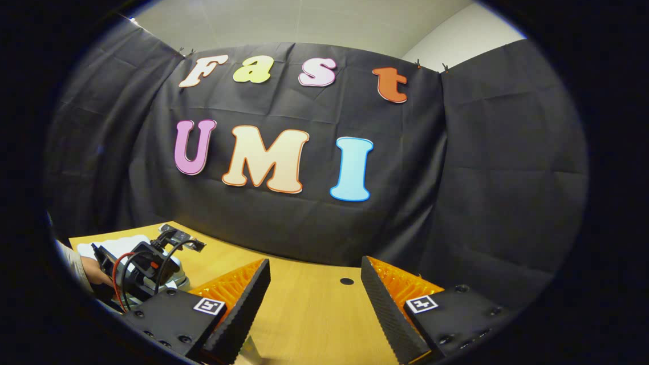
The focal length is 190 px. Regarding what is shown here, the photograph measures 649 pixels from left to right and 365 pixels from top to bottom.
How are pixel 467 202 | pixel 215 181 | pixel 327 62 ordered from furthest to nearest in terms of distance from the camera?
1. pixel 327 62
2. pixel 215 181
3. pixel 467 202

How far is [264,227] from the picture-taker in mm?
728

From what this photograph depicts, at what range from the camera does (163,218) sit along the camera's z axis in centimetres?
69.7

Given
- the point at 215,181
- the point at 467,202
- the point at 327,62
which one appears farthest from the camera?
the point at 327,62

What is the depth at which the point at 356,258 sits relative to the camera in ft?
2.492

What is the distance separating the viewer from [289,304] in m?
0.427

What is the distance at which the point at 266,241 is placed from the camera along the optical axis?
0.732 meters

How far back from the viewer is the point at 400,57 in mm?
1932

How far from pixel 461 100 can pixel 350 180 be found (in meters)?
0.796

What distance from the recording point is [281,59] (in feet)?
2.594

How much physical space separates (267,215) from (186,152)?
54.9 cm

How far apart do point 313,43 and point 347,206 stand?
1.099 metres

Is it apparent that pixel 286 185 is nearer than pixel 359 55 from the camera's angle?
Yes

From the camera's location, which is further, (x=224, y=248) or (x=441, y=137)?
(x=441, y=137)

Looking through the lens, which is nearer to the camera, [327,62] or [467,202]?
[467,202]

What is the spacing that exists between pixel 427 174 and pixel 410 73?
69.6 centimetres

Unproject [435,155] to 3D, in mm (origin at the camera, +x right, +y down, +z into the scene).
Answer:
(567, -152, 795)

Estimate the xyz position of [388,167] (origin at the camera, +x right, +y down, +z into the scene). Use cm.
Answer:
(28.1, -7.1, 76.3)

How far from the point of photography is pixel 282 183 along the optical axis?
729mm

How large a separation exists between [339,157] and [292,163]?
19.6 centimetres

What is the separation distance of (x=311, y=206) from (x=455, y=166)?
69.8 centimetres

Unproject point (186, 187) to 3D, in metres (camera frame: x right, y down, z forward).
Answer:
(-0.667, 0.034, 0.700)

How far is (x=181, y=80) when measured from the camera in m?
0.742
